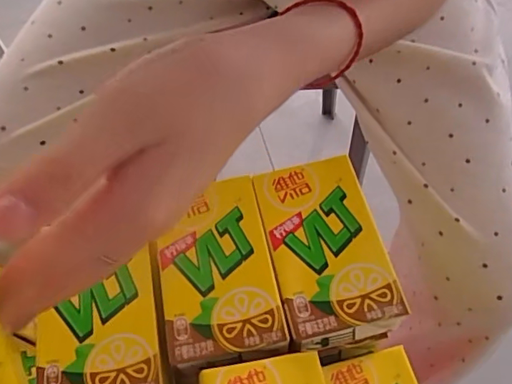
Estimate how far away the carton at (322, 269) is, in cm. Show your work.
Opposite edges: (308, 163), (359, 354)
Real size ≈ 12.1 cm
Apparent size = √((359 − 308)² + (354 − 163)²) = 198 px
Focal length ≈ 490 px
Depth = focal length × real size / apparent size = 490 × 12.1 / 198 = 29.9 cm
